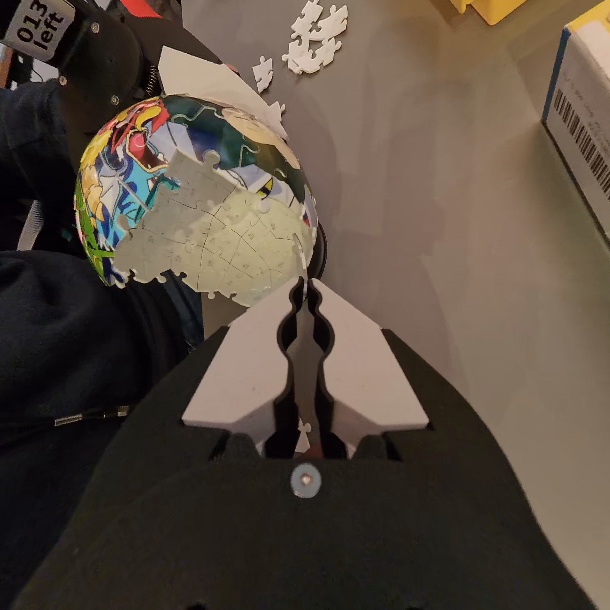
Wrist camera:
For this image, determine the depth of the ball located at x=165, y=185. around 3.9 inches
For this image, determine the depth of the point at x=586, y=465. around 4.2 inches
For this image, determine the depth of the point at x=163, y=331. around 11.7 inches
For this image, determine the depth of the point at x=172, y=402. around 2.7 inches
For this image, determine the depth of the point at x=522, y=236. around 5.2 inches
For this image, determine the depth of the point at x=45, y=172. around 11.7 inches
